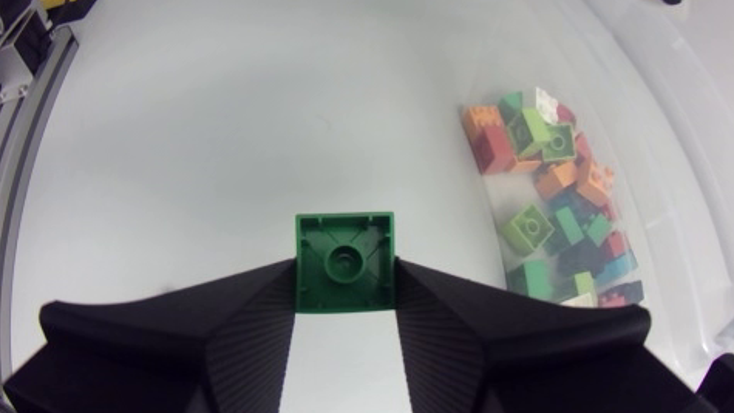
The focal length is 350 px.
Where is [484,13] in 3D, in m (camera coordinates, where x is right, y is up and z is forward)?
(0.171, 0.270, 0.426)

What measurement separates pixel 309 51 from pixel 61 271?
0.324 metres

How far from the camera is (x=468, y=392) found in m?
0.052

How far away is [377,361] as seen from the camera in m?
0.230

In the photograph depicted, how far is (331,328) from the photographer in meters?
0.235

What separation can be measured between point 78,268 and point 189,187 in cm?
12.4

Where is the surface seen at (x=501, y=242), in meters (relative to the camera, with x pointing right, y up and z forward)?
(0.111, -0.031, 0.275)

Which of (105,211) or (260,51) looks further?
(260,51)

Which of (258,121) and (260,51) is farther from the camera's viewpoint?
(260,51)

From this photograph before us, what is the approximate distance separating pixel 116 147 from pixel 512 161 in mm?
340

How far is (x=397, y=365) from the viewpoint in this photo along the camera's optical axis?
0.754 feet

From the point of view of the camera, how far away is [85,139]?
259mm

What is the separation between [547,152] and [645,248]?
0.095 m

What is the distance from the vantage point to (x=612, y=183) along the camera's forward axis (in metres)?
0.138

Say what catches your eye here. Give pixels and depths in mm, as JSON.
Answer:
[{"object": "dark green brick", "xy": [345, 262], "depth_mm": 109}]

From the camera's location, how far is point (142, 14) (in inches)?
13.38

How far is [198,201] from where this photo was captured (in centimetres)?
25.6

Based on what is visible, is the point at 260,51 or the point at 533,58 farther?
the point at 260,51
